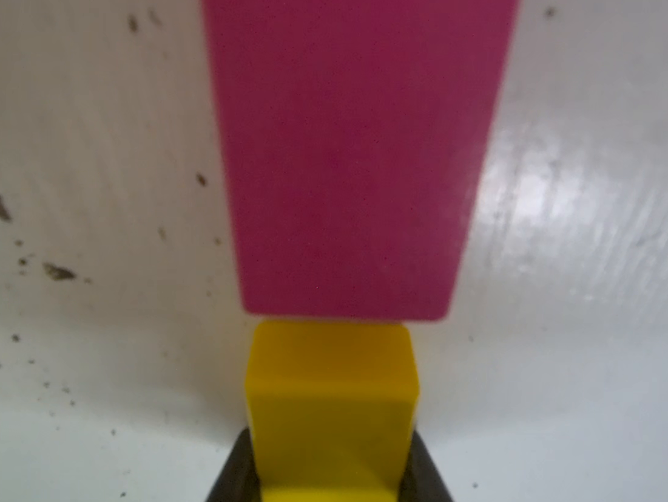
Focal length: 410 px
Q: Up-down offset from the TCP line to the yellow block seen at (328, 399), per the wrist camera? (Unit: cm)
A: up 3.4
